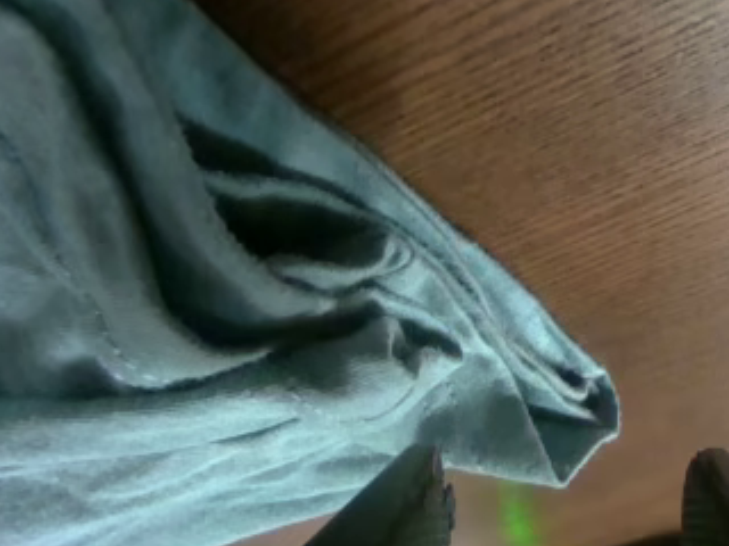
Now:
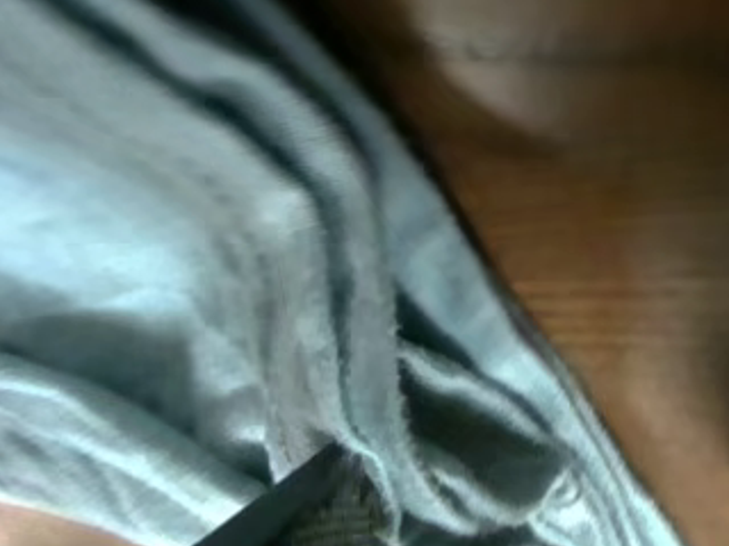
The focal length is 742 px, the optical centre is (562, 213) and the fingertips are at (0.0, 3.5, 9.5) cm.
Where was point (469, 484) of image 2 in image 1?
[312, 267]
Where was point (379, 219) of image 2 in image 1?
[118, 20]
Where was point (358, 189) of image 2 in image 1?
out of view
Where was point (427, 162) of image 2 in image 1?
out of view
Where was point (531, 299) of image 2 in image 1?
[299, 79]
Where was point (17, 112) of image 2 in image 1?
out of view
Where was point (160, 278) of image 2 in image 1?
out of view
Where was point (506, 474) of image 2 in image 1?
[342, 250]
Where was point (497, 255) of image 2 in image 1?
[251, 42]
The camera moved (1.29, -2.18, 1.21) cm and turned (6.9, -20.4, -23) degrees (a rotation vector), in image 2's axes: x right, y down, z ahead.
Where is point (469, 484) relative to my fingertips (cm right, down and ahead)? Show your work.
In image 1: (312, 267)
Lens distortion: small
With the camera's turn undone = (312, 267) rotated by (-6.9, 20.4, 23) degrees = (559, 304)
Disparity in y = 304 - 484 = -180 px
Pixels from centre = 304 - 213 = 91 px
Depth = (focal length * move down - pixels from centre * move ahead) / disparity = (742 * (-2.18) - 91 * 1.21) / (-180) = (-1617.56 - 110.11) / (-180) = -1727.67 / (-180) = 9.6 cm
Right of the camera = (x - centre x) * depth / focal length = (469 - 562) * 9.6 / 742 = -1.2 cm
Down from the camera = (y - centre y) * depth / focal length = (484 - 213) * 9.6 / 742 = 3.5 cm
From the fingertips = (right, down, depth) - fingertips = (-1.2, 3.5, 9.6) - (0.0, 3.5, 9.5) = (-1.2, 0.0, 0.1) cm
Would the fingertips close on that exact spot? yes
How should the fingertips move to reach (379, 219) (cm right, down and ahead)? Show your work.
In image 1: (118, 20)
Lens distortion: small
With the camera's turn undone = (118, 20) rotated by (-6.9, 20.4, 23) degrees = (501, 41)
Disparity in y = 41 - 219 = -178 px
Pixels from centre = 41 - 213 = -172 px
Depth = (focal length * move down - pixels from centre * move ahead) / disparity = (742 * (-2.18) - (-172) * 1.21) / (-178) = (-1617.56 - (-208.12)) / (-178) = -1409.44 / (-178) = 7.9 cm
Right of the camera = (x - centre x) * depth / focal length = (379 - 562) * 7.9 / 742 = -1.9 cm
Down from the camera = (y - centre y) * depth / focal length = (219 - 213) * 7.9 / 742 = 0.1 cm
From the fingertips = (right, down, depth) - fingertips = (-1.9, 0.1, 7.9) - (0.0, 3.5, 9.5) = (-1.9, -3.4, -1.6) cm
Would the fingertips close on that exact spot? no
